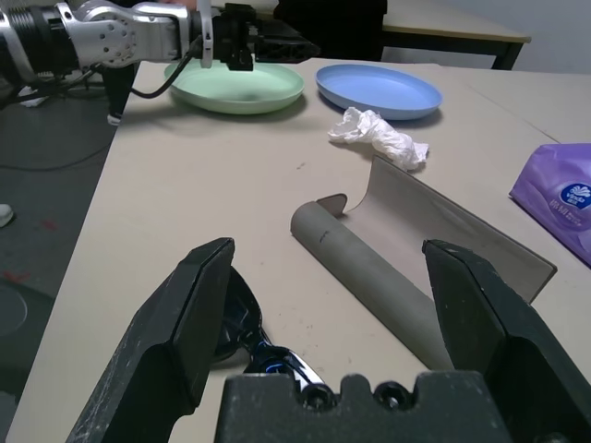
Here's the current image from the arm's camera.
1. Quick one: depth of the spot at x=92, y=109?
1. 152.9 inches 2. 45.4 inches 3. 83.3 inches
3
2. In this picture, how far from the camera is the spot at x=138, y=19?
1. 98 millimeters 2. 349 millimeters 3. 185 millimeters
2
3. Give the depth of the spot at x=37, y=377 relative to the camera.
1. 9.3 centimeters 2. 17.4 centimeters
2
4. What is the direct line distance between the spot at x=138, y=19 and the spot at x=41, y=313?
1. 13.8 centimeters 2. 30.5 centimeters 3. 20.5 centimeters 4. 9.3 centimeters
2
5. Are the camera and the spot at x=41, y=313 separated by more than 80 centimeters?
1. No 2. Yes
1
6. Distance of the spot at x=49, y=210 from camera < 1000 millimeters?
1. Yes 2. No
2
